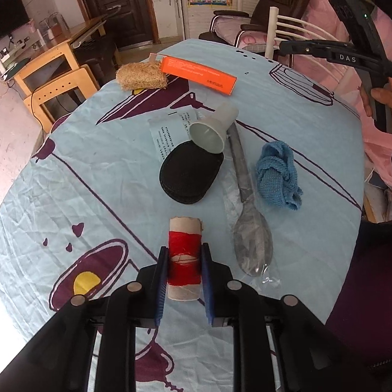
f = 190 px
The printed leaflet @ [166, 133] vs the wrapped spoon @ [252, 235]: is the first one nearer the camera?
No.
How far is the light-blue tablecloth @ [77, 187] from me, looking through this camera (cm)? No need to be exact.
16 cm.
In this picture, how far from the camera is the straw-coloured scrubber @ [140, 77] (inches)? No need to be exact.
8 in.
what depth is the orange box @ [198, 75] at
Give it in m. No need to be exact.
0.19 m.
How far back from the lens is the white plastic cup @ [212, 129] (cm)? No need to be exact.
14 cm.
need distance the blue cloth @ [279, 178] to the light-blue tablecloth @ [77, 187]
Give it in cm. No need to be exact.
18 cm.
